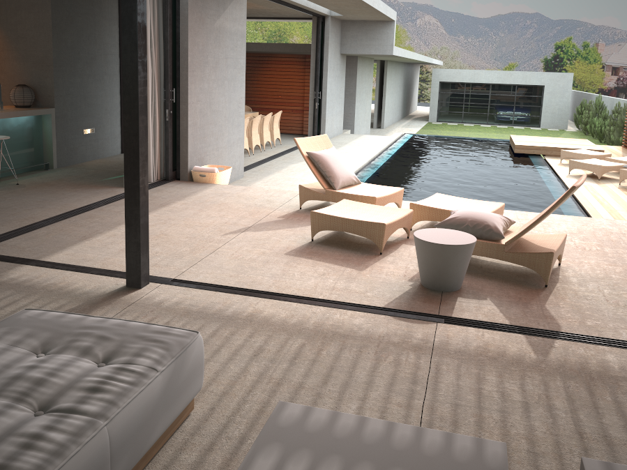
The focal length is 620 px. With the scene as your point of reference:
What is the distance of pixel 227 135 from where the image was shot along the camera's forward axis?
9.79 metres

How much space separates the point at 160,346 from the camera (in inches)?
107

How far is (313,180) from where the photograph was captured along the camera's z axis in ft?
35.0

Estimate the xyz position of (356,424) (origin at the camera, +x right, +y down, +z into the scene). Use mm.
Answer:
(165, 737, 2495)

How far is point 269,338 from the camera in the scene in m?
3.79

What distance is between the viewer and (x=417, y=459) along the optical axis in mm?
2302

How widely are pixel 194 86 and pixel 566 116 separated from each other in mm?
26585

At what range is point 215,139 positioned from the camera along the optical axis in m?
9.37

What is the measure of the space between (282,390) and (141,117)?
2133 mm

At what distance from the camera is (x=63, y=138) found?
9.15 m

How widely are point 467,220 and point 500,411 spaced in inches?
92.9

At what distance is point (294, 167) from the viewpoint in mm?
11961

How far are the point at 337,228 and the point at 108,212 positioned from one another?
265cm

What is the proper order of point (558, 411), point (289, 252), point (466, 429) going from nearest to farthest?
point (466, 429) < point (558, 411) < point (289, 252)

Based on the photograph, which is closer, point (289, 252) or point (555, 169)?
point (289, 252)

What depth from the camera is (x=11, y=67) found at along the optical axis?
8891 mm

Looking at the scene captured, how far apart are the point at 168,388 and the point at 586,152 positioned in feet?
43.8

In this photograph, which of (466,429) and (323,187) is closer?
(466,429)

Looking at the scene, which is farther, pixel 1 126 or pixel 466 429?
pixel 1 126

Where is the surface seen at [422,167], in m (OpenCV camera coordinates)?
(2.24, -1.38, 12.61)

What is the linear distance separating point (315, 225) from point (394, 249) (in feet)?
2.53

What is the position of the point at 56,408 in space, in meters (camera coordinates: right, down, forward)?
(-0.91, 0.61, 2.23)

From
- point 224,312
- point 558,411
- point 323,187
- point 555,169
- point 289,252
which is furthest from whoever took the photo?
point 555,169
